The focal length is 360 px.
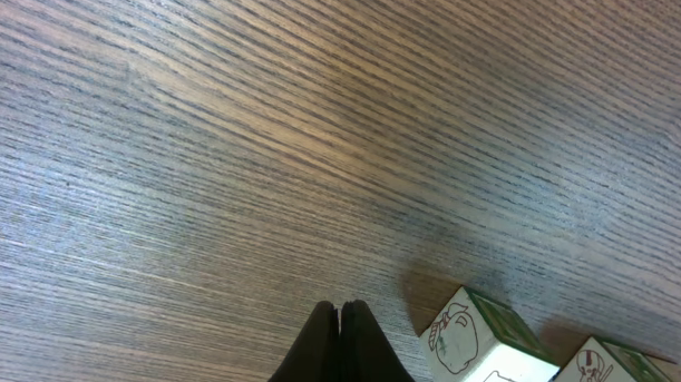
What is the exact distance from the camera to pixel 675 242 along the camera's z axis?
0.141 meters

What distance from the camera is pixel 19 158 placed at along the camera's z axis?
0.345 ft

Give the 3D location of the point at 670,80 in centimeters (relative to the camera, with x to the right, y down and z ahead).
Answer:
(10.8, -3.6, 11.6)

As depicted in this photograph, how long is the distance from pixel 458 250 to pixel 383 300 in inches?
1.33

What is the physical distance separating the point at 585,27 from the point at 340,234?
0.099m

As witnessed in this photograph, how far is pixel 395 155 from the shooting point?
116 millimetres

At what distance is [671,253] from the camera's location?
0.143 m

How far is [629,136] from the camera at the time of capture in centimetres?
12.2

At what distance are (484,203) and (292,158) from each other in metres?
0.068

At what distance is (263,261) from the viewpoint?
0.126 m

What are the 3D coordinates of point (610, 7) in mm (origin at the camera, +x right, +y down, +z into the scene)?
(80, -55, 105)

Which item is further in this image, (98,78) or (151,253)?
(151,253)

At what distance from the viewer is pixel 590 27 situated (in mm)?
107

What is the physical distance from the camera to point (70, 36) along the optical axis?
0.311ft

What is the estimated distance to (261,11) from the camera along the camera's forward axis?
9.7 cm

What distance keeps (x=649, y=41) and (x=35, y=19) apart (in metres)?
0.175

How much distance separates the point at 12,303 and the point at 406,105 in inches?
5.76

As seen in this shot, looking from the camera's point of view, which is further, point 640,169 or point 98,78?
point 640,169

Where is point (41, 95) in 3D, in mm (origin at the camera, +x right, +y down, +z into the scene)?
(-82, -26, 99)

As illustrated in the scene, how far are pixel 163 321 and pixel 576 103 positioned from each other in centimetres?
16.1
